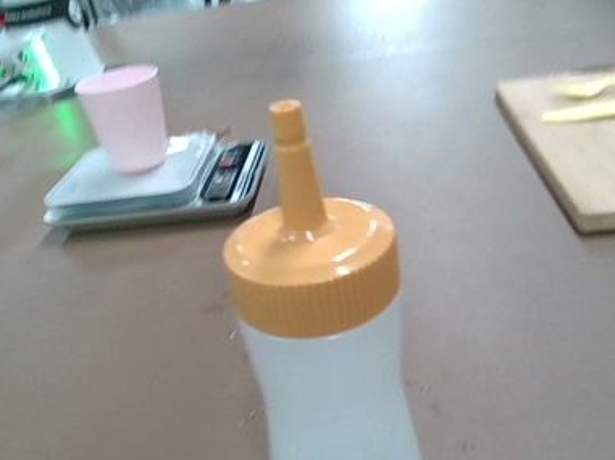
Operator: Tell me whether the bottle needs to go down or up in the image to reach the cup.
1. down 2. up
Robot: 2. up
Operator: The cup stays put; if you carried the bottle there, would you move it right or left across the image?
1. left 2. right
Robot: 1. left
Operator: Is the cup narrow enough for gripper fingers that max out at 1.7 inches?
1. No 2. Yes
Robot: 1. No
